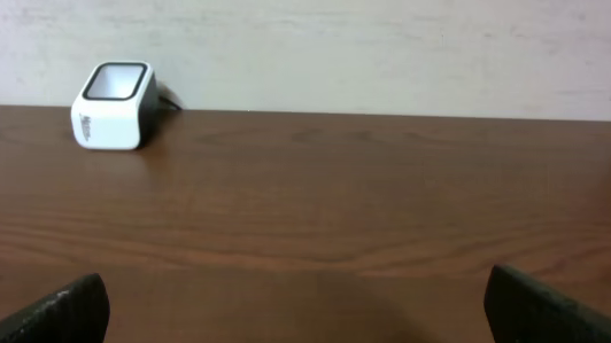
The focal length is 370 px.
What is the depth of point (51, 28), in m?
0.555
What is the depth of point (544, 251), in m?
0.344
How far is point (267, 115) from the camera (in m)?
0.599
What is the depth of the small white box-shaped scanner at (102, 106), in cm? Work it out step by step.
Actual span: about 10.6 cm
Edge pixels: (72, 106), (156, 106)
Span in the image = 156 - 72 = 84 px
Depth = focal length * actual span / span in the image = 370 * 10.6 / 84 = 46.7 cm
